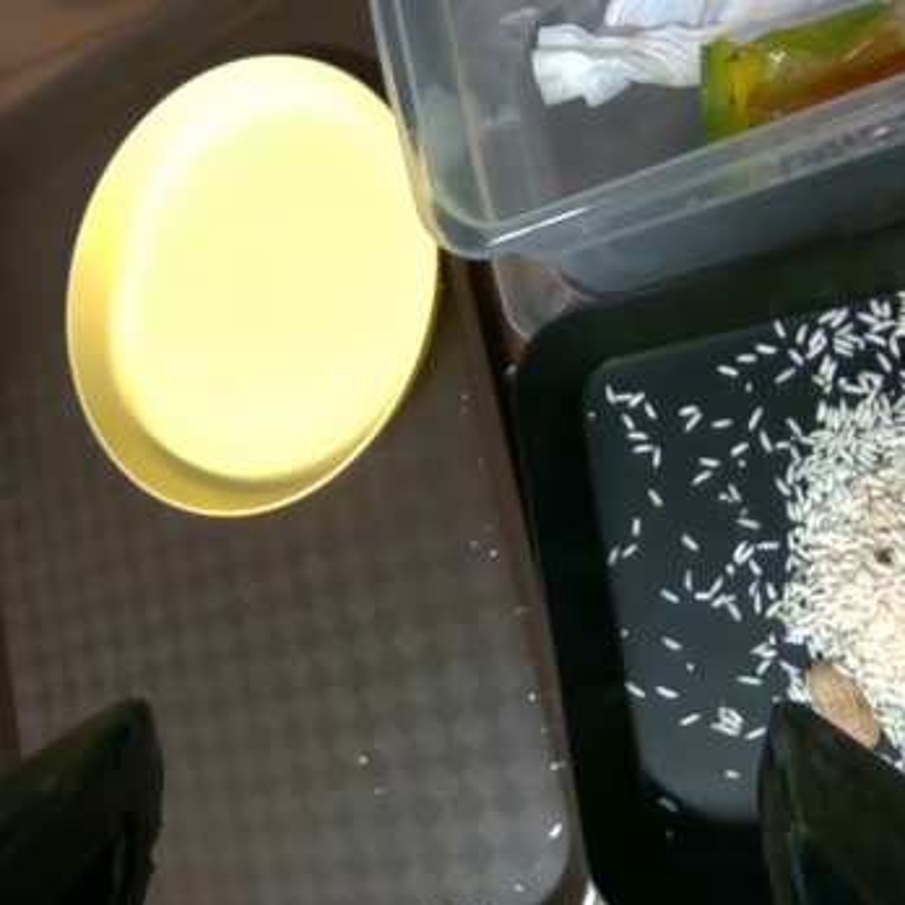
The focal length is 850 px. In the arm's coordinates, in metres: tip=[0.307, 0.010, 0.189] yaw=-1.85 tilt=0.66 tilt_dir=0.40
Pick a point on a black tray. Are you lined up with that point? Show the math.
Black tray: at (680, 882)
Spot straight below the gripper: (718, 611)
Error right in the picture ≈ -0.012 m
Error up in the picture ≈ -0.088 m
Picture right, in the arm's axes = (cos(yaw), sin(yaw)) = (cos(-1.85), sin(-1.85)) = (-0.276, -0.961)
Picture up, in the arm's axes = (-sin(yaw), cos(yaw)) = (0.961, -0.276)
Move = error right * picture right + error up * picture up = -0.012 * (-0.276, -0.961) + (-0.088) * (0.961, -0.276) = (-0.081, 0.036) m
New position = tip + move = (0.307, 0.010) + (-0.081, 0.036) = (0.226, 0.046) m
Distance to move = sqrt((-0.081)^2 + 0.036^2) = 0.089 m
Lined up (within 0.02 m)? 0.089 >= 0.02, so no
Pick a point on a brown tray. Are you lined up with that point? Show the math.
Brown tray: at (321, 628)
Spot straight below the gripper: (718, 611)
Error right in the picture ≈ -0.152 m
Error up in the picture ≈ -0.014 m
Picture right, in the arm's axes = (cos(yaw), sin(yaw)) = (cos(-1.85), sin(-1.85)) = (-0.276, -0.961)
Picture up, in the arm's axes = (-sin(yaw), cos(yaw)) = (0.961, -0.276)
Move = error right * picture right + error up * picture up = -0.152 * (-0.276, -0.961) + (-0.014) * (0.961, -0.276) = (0.028, 0.150) m
New position = tip + move = (0.307, 0.010) + (0.028, 0.150) = (0.335, 0.160) m
Distance to move = sqrt(0.028^2 + 0.150^2) = 0.153 m
Lined up (within 0.02 m)? 0.153 >= 0.02, so no
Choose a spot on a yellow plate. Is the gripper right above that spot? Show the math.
Yellow plate: at (253, 263)
Spot straight below the gripper: (718, 611)
Error right in the picture ≈ -0.186 m
Error up in the picture ≈ 0.136 m
Picture right, in the arm's axes = (cos(yaw), sin(yaw)) = (cos(-1.85), sin(-1.85)) = (-0.276, -0.961)
Picture up, in the arm's axes = (-sin(yaw), cos(yaw)) = (0.961, -0.276)
Move = error right * picture right + error up * picture up = -0.186 * (-0.276, -0.961) + 0.136 * (0.961, -0.276) = (0.182, 0.141) m
New position = tip + move = (0.307, 0.010) + (0.182, 0.141) = (0.489, 0.151) m
Distance to move = sqrt(0.182^2 + 0.141^2) = 0.230 m
Lined up (within 0.02 m)? 0.230 >= 0.02, so no
